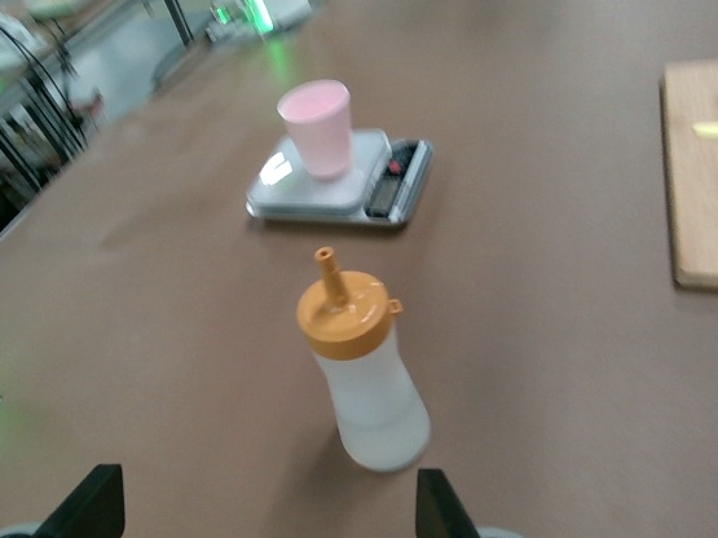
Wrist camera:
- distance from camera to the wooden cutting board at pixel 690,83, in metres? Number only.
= 0.549
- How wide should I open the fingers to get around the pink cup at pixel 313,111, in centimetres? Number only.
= 6.6
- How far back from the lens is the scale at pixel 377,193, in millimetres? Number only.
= 566
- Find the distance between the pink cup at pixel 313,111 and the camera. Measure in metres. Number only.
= 0.533
